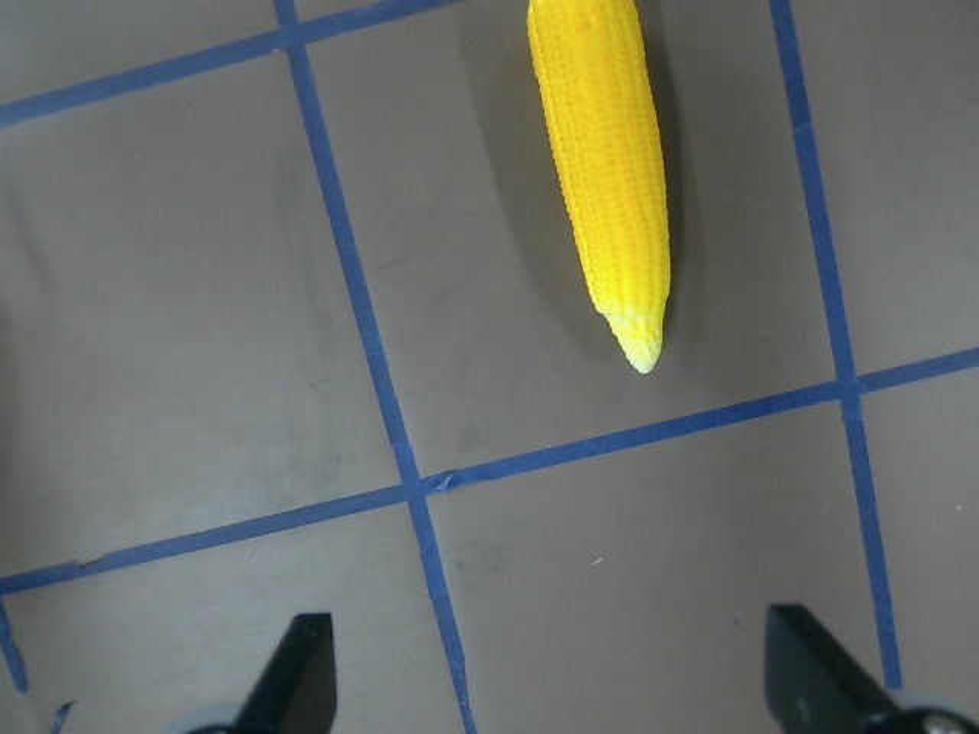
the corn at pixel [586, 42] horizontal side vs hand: right
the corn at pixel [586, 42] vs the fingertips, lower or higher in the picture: higher
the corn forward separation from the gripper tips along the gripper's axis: 0.161 meters
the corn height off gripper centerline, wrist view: up 0.181 meters
